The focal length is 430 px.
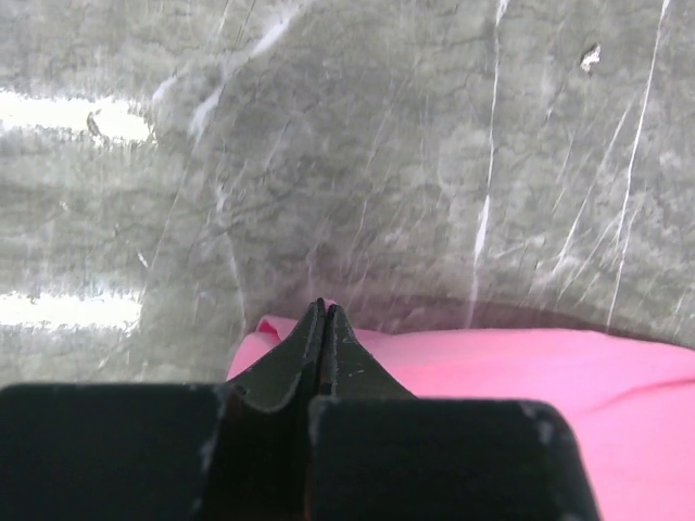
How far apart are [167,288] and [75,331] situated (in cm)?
4.0

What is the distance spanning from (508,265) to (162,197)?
176mm

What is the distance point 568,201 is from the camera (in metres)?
0.233

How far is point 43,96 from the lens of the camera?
14.5 centimetres

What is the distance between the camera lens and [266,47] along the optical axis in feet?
0.535

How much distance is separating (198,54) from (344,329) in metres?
0.117

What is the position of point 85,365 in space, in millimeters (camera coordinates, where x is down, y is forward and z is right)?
(42, 175, -108)

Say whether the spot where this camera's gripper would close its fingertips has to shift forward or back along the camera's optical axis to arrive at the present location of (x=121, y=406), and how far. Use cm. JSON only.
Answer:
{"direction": "back", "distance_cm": 11.6}

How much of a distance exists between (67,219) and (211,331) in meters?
0.071

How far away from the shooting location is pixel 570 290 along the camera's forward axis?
0.829 ft

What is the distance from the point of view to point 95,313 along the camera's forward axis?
17.1 centimetres

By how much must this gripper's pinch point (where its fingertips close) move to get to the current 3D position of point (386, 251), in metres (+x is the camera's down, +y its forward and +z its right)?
(-0.023, 0.056, 0.025)

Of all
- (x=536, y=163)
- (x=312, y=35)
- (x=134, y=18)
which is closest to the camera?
(x=134, y=18)

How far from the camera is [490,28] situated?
0.622ft

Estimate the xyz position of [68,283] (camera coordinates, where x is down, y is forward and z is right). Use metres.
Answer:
(0.008, 0.164, -0.108)

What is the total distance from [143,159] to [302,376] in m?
0.119

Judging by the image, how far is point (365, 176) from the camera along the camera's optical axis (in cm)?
19.1

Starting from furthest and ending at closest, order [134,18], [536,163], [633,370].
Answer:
[633,370] > [536,163] > [134,18]

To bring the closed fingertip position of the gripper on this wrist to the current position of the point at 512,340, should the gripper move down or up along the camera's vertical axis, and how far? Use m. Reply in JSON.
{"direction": "down", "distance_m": 0.026}

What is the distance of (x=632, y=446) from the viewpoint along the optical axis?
303 millimetres

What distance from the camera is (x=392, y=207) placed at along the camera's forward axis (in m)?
0.200

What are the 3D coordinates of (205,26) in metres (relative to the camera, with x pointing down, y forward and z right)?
(-0.087, 0.155, -0.051)

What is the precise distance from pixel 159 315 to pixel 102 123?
0.078 metres

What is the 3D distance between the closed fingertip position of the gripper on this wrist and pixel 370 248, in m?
0.061

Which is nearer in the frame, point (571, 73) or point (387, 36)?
point (387, 36)

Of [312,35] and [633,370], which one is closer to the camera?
[312,35]

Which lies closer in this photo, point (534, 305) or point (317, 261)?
point (317, 261)
